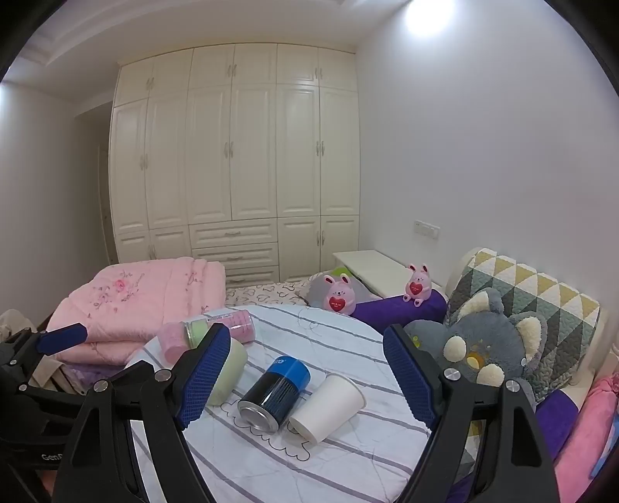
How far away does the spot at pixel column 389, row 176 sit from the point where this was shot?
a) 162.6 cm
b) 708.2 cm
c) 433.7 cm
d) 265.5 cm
a) 162.6 cm

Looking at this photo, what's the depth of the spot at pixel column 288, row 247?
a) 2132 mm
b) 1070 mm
a) 2132 mm

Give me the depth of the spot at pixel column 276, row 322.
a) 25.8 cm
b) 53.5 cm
b) 53.5 cm

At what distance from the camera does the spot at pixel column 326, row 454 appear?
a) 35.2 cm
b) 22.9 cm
b) 22.9 cm

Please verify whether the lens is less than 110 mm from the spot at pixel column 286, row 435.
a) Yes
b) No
b) No

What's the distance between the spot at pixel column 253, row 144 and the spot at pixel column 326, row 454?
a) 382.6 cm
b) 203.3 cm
b) 203.3 cm

